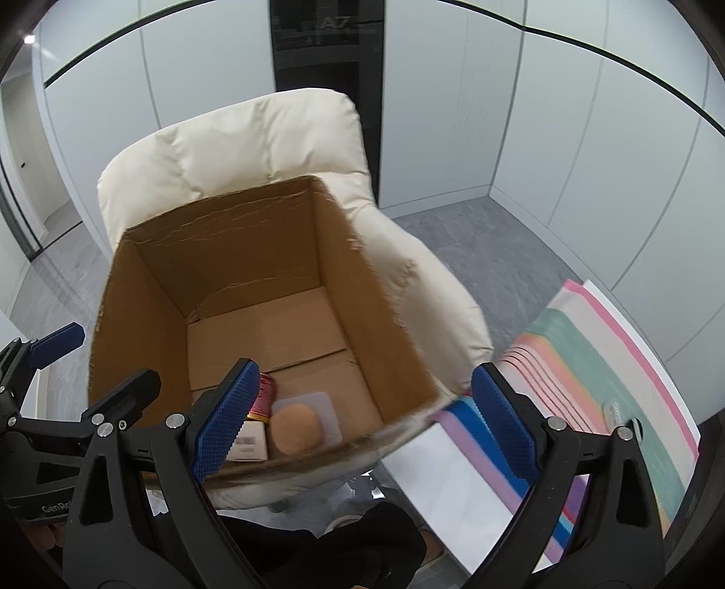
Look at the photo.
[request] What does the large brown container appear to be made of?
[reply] It appears to be cardboard.
[request] I'm wondering how far the point at (436,134) is from the striped cloth at (589,363). I need it in mm.
[reply] 1049 mm
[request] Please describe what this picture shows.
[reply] The picture shows an open brown box holding a few small items on a cream padded seat, with a striped cloth on a white surface to the right, pale wall panels behind, and black gripper parts with blue pads in the foreground.
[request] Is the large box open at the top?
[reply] Yes, the large box is open at the top.
[request] I'd like the distance from the camera to the point at (350,52). I need it in mm.
[reply] 658 mm
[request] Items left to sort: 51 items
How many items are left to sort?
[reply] 51 items
[request] camera to the striped cloth at (589,363) distance pls
I need it in mm.
[reply] 336 mm
